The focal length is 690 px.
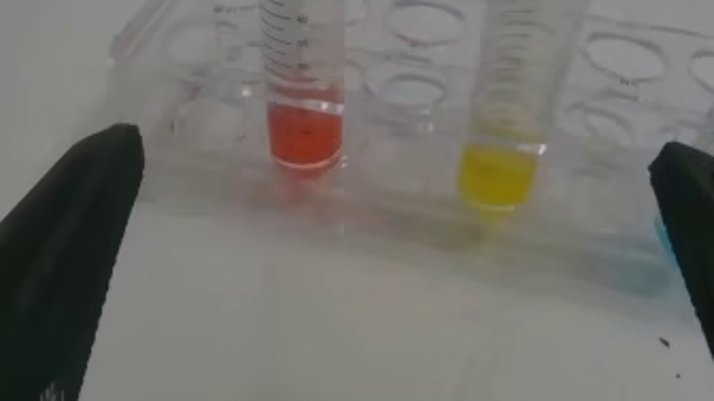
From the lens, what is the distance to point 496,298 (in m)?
0.261

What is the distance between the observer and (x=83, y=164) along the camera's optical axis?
0.106m

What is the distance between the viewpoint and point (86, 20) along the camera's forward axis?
15.32 inches

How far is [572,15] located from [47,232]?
16.4 centimetres

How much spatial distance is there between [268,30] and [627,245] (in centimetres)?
16.2

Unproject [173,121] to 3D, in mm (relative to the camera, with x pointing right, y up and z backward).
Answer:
(-89, 38, -331)

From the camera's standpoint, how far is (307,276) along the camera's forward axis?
26.8cm

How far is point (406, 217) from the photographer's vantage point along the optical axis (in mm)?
283

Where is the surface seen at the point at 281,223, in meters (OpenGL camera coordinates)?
(-0.031, -0.009, -0.282)

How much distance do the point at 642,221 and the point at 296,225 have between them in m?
0.140

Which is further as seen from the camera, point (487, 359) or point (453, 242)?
point (453, 242)

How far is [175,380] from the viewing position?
0.241m

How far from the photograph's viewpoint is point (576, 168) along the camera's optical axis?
0.301 m

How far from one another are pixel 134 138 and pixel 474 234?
0.603 feet

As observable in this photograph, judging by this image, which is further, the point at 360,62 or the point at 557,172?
the point at 360,62

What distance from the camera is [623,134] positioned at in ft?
1.065

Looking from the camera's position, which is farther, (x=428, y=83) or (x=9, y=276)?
(x=428, y=83)
